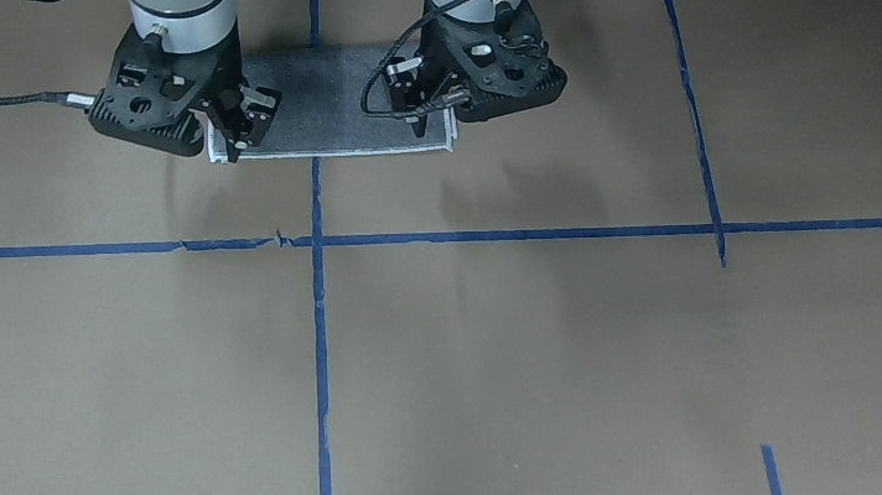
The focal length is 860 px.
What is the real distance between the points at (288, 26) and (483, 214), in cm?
29.3
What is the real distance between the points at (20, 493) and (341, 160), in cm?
41.3
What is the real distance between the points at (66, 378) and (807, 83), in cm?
81.2
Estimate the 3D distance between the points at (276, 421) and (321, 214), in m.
0.20
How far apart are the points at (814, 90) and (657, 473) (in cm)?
44.7
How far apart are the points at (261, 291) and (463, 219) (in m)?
0.21
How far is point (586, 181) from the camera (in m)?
0.87
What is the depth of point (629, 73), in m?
0.92
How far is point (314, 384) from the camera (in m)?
0.78
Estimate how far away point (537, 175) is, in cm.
87.5
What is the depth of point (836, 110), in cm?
91.9
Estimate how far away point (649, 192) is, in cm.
87.1
